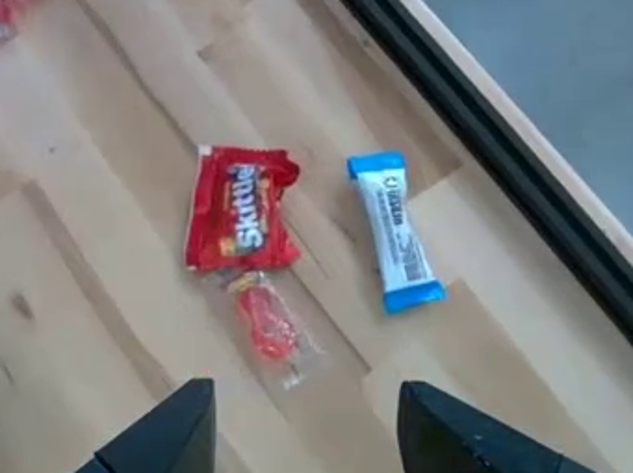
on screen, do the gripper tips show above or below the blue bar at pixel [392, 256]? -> below
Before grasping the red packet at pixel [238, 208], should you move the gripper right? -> no
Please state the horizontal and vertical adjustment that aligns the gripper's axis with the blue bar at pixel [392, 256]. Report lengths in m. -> 0.060 m to the right; 0.035 m down
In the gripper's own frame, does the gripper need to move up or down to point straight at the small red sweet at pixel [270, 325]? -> down
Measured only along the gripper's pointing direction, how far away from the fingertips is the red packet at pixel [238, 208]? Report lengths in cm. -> 25.1 cm
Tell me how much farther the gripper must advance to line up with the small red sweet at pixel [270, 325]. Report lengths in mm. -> 228 mm
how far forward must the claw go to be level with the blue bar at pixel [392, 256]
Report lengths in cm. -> 23.4 cm
